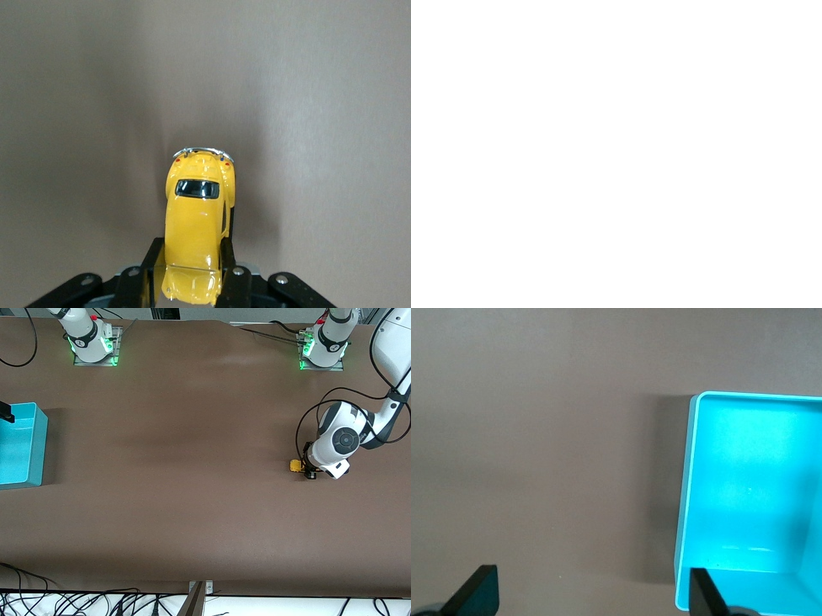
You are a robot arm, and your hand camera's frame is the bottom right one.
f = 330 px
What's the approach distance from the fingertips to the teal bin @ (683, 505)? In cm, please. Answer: 29.8 cm.
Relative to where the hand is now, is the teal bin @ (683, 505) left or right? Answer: Right.
